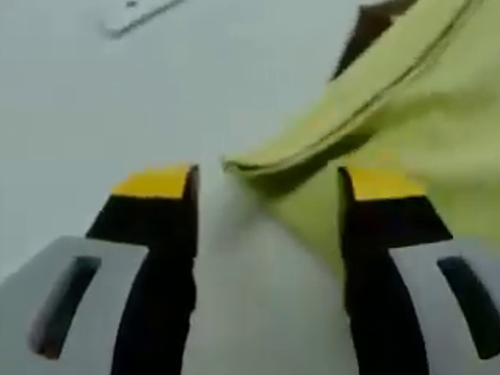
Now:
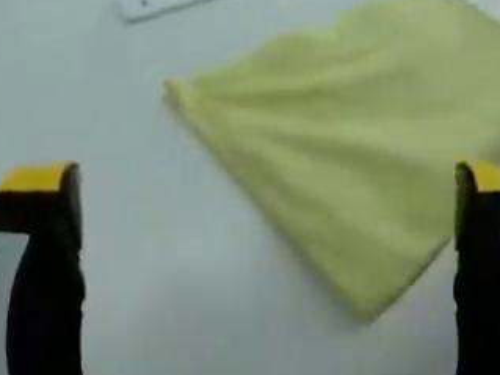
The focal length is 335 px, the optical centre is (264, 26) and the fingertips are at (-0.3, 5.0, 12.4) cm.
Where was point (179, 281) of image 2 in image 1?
out of view
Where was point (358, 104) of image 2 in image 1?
[471, 107]
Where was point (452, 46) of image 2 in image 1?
out of view
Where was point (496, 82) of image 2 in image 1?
out of view
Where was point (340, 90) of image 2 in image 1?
[446, 93]
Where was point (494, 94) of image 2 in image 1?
out of view
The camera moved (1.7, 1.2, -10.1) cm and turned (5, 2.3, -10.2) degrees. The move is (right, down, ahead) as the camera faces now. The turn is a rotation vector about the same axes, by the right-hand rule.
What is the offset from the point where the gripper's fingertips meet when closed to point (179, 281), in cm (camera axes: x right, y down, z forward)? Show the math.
Same point in image 1: out of view, so can't triangulate
Estimated depth ≈ 13.5 cm
Right of the camera ≈ -4.5 cm
Down from the camera ≈ 13.5 cm
From the fingertips = (right, down, depth) - fingertips = (-4.5, 13.5, 13.5) - (-0.3, 5.0, 12.4) = (-4.2, 8.5, 1.1) cm
Between the fingers? no
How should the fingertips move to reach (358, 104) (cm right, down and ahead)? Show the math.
Same point in image 1: (471, 107)
Lens distortion: too large to triangulate
Estimated depth ≈ 24.6 cm
Right of the camera ≈ 7.2 cm
Down from the camera ≈ 6.0 cm
From the fingertips = (right, down, depth) - fingertips = (7.2, 6.0, 24.6) - (-0.3, 5.0, 12.4) = (7.5, 1.0, 12.2) cm
Between the fingers? no
